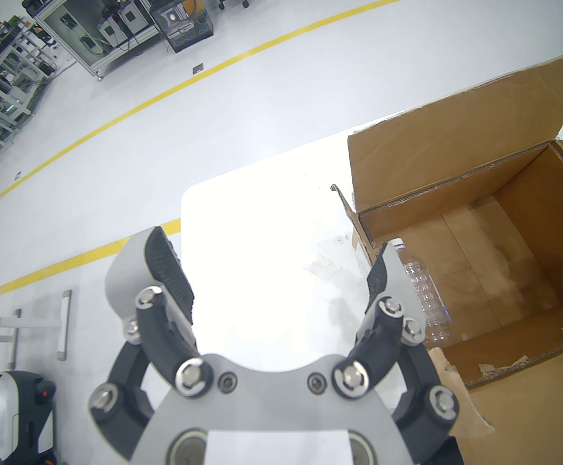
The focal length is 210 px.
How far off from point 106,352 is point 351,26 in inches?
115.17

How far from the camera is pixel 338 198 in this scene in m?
0.486

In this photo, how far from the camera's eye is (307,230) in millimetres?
483

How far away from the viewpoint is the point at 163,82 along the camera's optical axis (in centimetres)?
203.7

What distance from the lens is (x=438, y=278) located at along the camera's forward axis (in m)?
0.378

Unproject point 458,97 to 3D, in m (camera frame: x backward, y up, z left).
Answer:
(-0.195, 0.138, -0.186)

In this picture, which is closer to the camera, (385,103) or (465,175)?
(465,175)

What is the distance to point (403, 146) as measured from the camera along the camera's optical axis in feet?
0.759

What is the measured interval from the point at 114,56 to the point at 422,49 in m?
3.258

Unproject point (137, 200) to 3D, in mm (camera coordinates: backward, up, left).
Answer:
(-1565, 260, 1035)

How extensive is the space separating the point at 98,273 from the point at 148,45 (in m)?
2.888

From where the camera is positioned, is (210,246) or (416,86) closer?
(210,246)

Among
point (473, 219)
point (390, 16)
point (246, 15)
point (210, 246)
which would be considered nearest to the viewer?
point (473, 219)

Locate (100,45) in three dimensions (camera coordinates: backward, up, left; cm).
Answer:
(-226.7, 228.0, 208.2)

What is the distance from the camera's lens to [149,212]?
148.2 centimetres

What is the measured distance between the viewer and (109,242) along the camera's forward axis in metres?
1.499

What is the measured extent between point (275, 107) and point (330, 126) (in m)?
0.453

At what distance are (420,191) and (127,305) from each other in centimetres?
34.7

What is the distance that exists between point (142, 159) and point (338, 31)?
190.7cm

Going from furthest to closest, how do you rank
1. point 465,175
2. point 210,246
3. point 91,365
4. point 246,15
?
point 246,15, point 91,365, point 210,246, point 465,175

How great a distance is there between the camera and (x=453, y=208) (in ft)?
1.281

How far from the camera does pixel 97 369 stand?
3.901 feet

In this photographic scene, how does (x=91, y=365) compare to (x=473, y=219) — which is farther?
(x=91, y=365)
